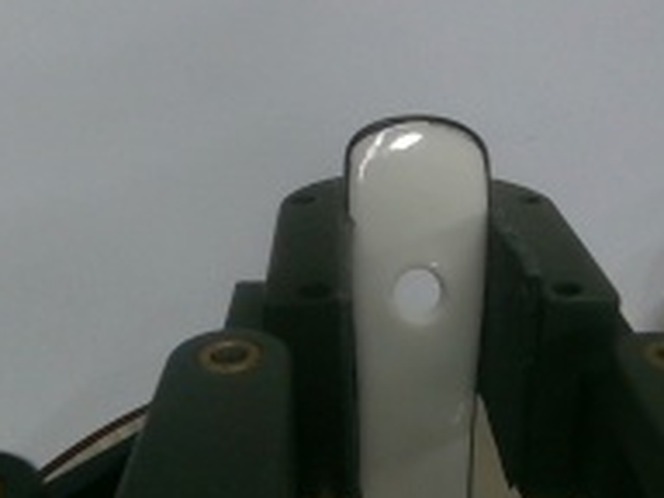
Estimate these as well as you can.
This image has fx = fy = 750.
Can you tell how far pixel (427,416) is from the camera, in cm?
It's roughly 10.2 cm from the lens.

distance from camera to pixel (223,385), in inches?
Somewhere near 2.9 in.

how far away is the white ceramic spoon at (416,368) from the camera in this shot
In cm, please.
The camera is 10.2 cm from the white ceramic spoon at (416,368).

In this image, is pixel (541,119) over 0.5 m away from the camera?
no

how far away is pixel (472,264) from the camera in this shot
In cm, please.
Around 10.2 cm.

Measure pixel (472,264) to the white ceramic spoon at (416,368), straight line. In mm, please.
That's roughly 16 mm.

